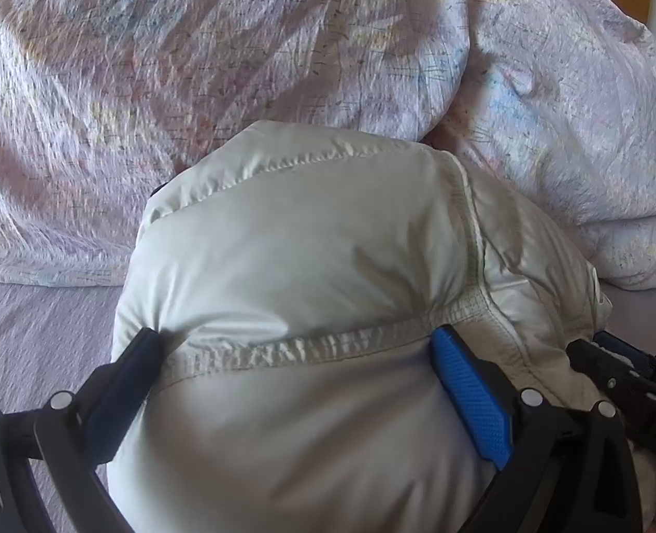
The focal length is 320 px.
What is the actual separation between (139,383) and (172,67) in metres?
0.16

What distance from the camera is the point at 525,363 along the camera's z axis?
10.6 cm

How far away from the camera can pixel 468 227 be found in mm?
120

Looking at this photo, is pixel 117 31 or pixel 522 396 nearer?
pixel 522 396

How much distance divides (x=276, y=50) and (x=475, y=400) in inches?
7.46

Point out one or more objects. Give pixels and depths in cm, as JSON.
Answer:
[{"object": "pale quilted puffer jacket", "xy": [300, 239], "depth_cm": 10.1}, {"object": "rumpled floral duvet", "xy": [144, 63], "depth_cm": 12.7}]

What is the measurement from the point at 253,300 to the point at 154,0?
17.8cm

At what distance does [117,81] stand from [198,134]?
2.38 inches

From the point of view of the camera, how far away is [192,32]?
0.13m

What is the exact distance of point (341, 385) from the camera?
0.10m

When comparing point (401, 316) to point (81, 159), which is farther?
point (81, 159)

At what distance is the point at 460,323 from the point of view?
0.384 ft

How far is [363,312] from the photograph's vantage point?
103 millimetres

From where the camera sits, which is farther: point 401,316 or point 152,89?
point 152,89

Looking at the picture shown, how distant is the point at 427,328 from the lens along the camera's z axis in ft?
0.38

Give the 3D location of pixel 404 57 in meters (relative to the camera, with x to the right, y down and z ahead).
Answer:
(0.054, -0.135, 0.172)

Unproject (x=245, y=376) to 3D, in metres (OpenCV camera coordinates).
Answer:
(-0.025, 0.034, 0.091)

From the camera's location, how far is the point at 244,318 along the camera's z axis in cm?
9.5
